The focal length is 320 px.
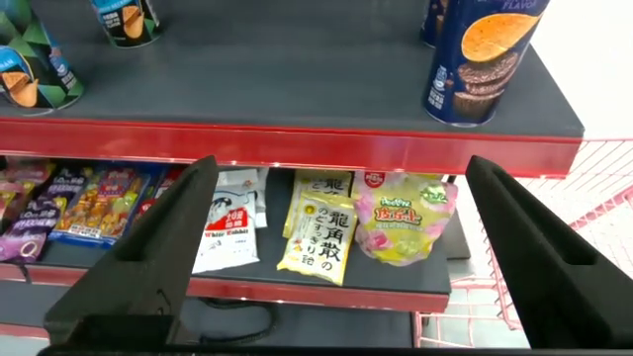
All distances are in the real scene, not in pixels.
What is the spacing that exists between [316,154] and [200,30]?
271 millimetres

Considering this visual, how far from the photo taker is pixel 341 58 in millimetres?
376

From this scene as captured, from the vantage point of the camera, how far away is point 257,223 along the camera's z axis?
2.336 feet

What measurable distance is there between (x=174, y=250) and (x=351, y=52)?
0.35m

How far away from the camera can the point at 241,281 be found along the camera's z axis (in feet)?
2.17

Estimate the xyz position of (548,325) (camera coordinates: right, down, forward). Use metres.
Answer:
(0.058, 0.037, 0.079)

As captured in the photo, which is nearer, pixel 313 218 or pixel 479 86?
pixel 479 86

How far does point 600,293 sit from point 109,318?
10.2cm

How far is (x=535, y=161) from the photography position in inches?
11.94

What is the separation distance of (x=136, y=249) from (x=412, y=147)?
0.26 metres

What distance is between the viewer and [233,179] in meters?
0.76

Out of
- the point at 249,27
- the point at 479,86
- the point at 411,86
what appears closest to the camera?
the point at 479,86

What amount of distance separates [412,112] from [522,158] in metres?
0.11

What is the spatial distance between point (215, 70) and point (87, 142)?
0.15 meters

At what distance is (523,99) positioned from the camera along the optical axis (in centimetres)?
31.4

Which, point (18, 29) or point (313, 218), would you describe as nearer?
point (18, 29)

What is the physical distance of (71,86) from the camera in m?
0.33

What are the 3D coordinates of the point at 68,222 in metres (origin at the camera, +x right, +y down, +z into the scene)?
(-0.549, 0.102, 0.718)

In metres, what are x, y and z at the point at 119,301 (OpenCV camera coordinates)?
(-0.041, 0.026, 0.067)

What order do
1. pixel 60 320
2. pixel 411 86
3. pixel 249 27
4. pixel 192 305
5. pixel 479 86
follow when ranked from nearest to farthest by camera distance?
pixel 60 320 < pixel 479 86 < pixel 411 86 < pixel 249 27 < pixel 192 305

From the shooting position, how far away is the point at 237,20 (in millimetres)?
453

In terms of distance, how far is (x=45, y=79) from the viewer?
0.31 meters

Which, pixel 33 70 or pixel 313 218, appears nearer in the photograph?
pixel 33 70
